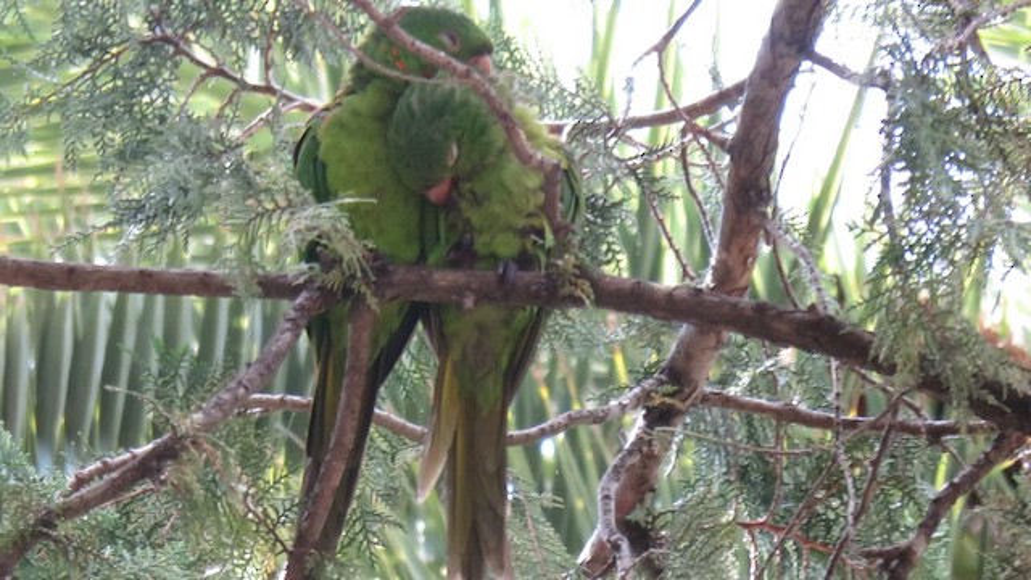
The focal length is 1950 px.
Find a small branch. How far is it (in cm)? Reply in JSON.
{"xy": [669, 113], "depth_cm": 112.1}
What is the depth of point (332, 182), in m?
1.112
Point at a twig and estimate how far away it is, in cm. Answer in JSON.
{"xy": [227, 73], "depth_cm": 103.5}
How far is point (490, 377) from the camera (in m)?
1.141
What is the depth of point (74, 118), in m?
1.004
